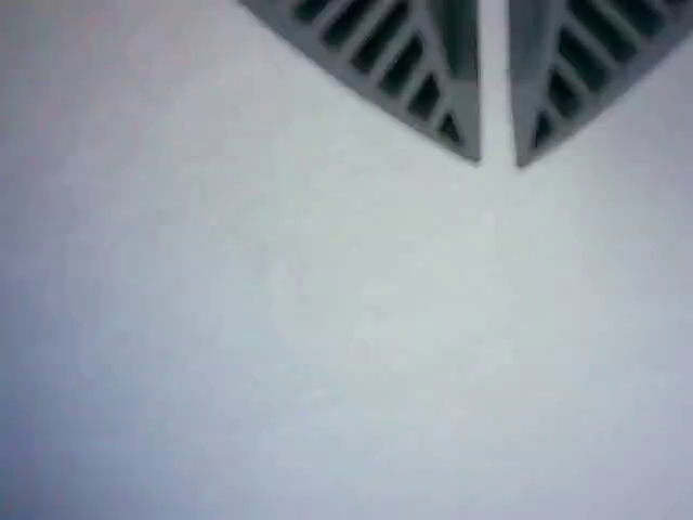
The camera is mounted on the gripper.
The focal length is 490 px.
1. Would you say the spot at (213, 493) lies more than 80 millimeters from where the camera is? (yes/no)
yes
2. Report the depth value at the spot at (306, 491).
about 180 millimeters
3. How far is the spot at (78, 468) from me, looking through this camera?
about 187 millimeters
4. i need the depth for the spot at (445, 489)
about 178 millimeters
